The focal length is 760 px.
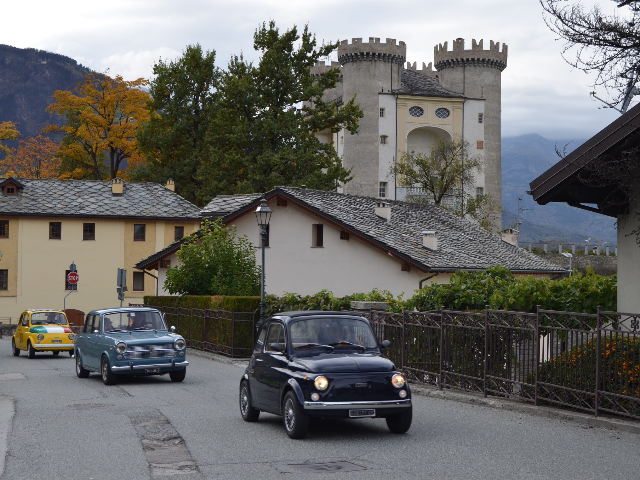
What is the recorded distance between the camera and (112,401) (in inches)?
574

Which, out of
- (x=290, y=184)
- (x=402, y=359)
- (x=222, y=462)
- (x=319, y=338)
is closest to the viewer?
(x=222, y=462)

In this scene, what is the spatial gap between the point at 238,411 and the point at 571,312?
5778 millimetres

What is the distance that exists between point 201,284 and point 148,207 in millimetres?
24022

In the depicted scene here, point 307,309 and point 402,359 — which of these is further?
point 307,309

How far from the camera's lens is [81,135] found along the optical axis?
199ft

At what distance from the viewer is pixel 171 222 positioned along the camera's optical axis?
55.1 meters

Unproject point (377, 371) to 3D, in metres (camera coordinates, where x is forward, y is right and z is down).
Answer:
(10.39, 0.78, 1.80)

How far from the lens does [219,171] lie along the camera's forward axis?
52894mm

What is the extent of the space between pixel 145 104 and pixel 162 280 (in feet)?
86.2

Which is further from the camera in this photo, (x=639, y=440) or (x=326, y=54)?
(x=326, y=54)

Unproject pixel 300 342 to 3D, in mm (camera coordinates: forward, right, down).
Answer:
(11137, -285, 1515)

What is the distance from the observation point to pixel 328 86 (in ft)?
171

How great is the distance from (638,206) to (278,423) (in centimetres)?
747

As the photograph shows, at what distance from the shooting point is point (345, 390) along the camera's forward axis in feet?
33.2

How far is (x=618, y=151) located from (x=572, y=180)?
979mm

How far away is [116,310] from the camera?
18.9 m

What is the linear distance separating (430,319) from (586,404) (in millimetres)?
4651

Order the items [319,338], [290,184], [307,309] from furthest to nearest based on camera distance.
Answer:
[290,184], [307,309], [319,338]

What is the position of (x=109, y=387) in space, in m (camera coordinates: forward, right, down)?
(17.23, -4.82, 3.39)

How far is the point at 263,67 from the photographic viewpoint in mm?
51305

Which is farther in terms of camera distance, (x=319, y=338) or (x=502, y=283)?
(x=502, y=283)

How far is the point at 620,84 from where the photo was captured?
11386 millimetres
